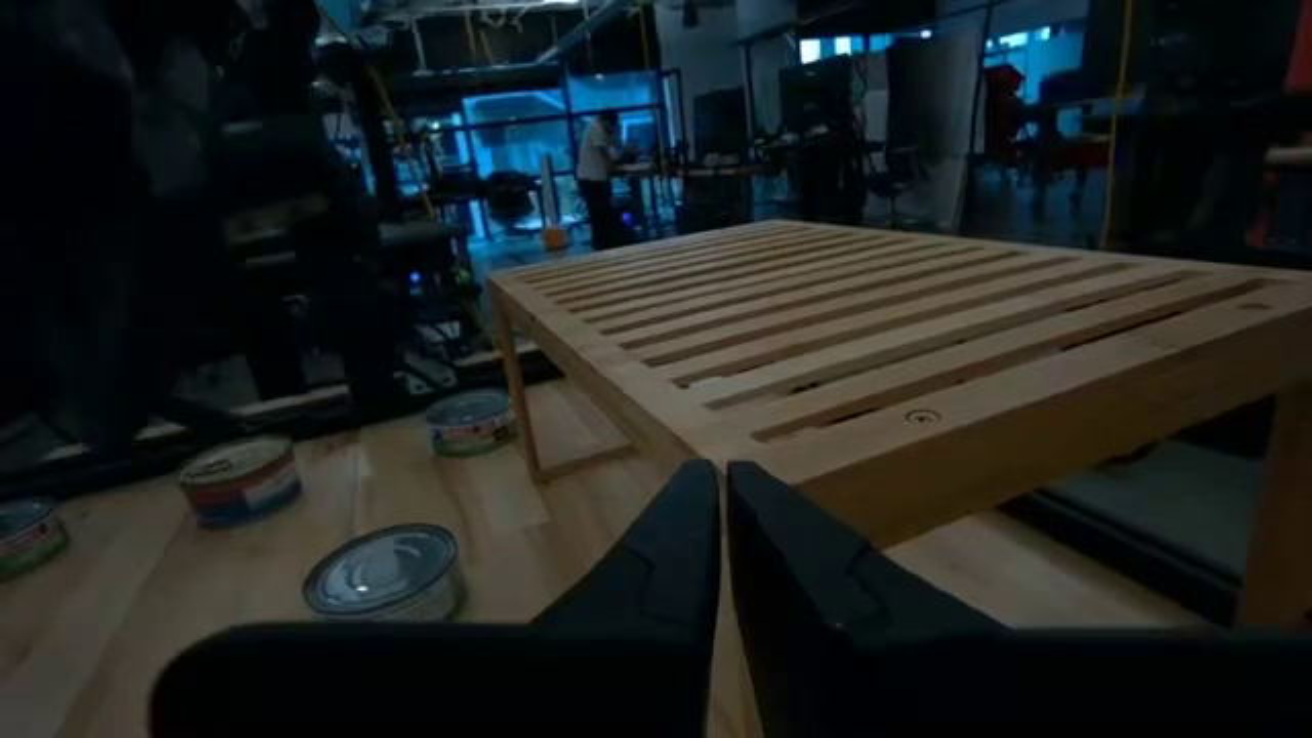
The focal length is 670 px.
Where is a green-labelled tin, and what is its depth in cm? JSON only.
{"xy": [33, 536], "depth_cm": 49.8}
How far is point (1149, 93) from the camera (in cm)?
274.2
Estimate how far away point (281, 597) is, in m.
0.421
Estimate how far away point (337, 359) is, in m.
0.768
